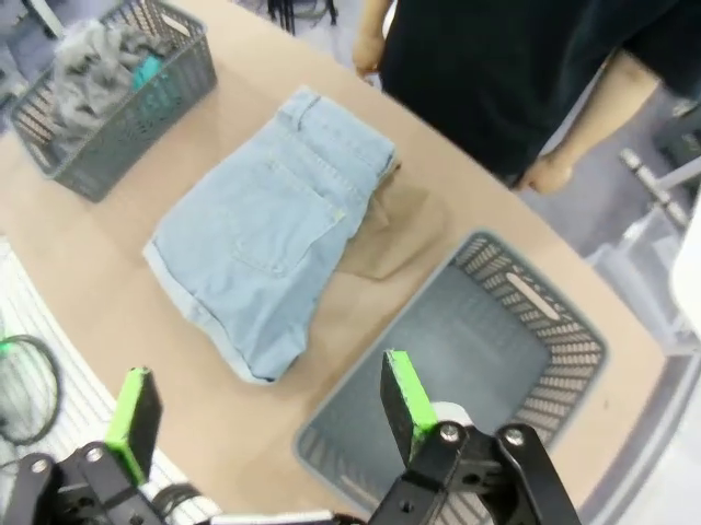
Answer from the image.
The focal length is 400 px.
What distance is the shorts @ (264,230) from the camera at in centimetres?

42.7 cm from the camera.

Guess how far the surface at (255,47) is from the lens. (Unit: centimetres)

That's 53.7 cm.

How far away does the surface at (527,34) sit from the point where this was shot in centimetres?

About 35.6 cm.

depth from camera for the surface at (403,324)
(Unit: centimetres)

Roughly 48.0 cm.

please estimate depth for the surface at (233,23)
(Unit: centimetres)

Maybe 54.8 cm.

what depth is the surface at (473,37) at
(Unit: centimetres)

Roughly 41.1 cm.

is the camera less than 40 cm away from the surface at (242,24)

no

